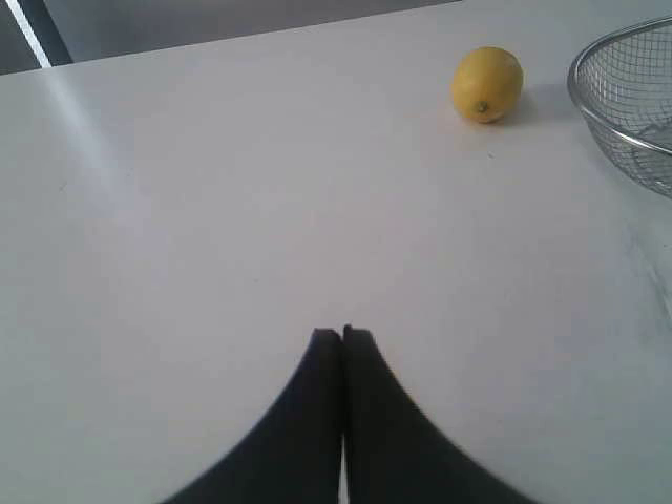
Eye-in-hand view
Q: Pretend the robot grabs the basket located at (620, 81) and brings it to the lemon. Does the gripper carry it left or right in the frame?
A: Left
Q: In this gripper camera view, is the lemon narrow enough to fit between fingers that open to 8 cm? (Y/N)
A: Y
